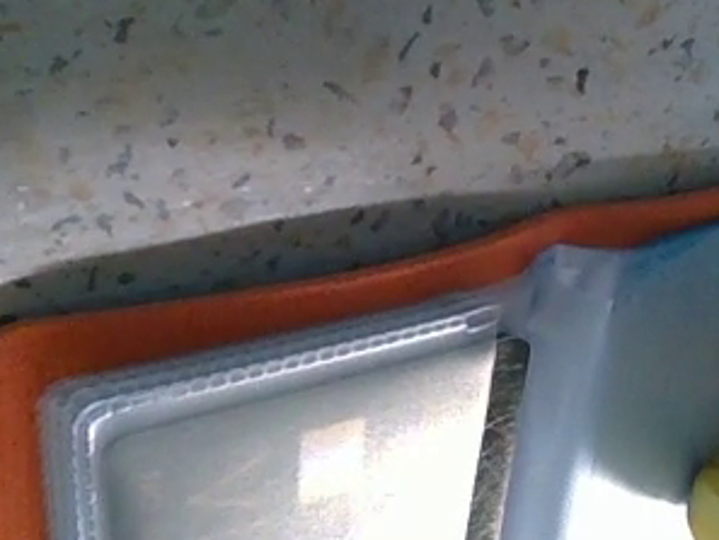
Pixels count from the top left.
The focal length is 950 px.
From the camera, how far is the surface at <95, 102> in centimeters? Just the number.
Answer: 9.4
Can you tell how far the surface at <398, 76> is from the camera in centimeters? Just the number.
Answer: 10.9
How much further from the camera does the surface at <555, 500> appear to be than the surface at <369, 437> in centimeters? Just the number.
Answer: 3.2
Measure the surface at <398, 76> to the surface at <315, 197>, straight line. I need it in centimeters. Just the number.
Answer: 1.7
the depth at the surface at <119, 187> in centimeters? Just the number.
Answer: 10.0
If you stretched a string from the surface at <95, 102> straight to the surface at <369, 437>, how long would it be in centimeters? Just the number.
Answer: 5.1
